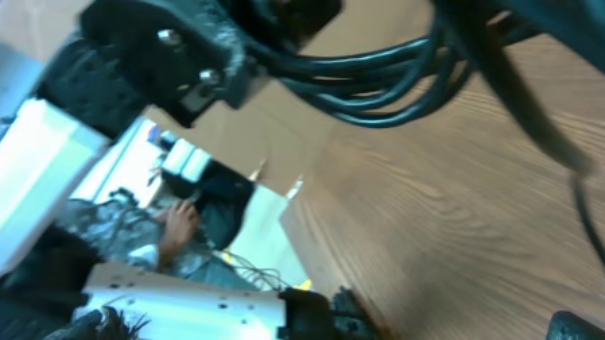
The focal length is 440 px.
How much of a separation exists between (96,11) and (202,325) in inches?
13.84

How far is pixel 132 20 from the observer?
0.568ft

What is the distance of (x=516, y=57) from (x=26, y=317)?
67.6cm

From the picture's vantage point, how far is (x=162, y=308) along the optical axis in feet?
1.44

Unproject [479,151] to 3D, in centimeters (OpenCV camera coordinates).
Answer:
(25.0, -2.6, 59.9)

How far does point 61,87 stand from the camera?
0.917 feet

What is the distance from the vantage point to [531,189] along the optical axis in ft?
1.62

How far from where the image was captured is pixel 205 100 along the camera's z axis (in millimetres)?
205

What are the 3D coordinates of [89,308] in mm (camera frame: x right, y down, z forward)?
(-194, 127, 418)

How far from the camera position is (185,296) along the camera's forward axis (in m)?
0.45

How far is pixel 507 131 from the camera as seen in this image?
0.57 m

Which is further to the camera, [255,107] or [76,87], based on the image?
[255,107]

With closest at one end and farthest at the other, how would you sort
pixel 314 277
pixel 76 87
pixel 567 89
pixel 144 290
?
pixel 76 87
pixel 144 290
pixel 567 89
pixel 314 277

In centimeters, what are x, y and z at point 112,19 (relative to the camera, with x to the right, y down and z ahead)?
(-7.2, -5.7, 17.2)

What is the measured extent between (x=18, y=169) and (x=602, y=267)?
494 millimetres

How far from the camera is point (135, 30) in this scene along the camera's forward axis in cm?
17.6

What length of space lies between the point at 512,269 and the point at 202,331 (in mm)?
336

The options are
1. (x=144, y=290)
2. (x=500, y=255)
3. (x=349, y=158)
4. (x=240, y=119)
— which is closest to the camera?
(x=144, y=290)

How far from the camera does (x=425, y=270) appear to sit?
1.884ft

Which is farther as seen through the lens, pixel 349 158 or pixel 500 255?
pixel 349 158

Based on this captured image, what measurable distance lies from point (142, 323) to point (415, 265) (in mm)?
350

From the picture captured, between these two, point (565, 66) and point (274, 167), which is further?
point (274, 167)

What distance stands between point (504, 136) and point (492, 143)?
1.8 centimetres
